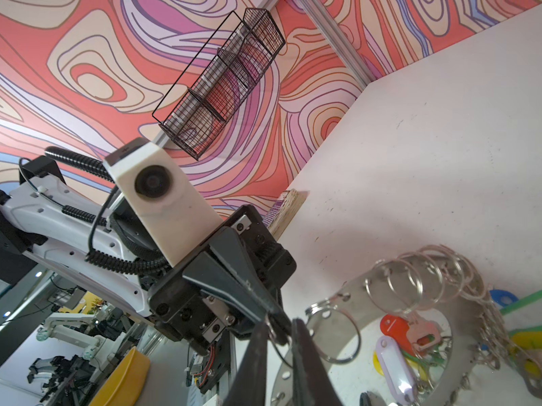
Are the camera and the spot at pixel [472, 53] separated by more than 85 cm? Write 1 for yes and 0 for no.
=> 0
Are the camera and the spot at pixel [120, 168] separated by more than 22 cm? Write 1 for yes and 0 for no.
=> 0
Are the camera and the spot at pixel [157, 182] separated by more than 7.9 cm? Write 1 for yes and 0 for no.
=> 1
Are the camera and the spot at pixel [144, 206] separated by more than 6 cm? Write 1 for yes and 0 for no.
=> 1
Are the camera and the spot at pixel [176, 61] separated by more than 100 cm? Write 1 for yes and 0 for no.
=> 0
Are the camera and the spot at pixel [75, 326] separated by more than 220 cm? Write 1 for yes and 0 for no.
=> 0
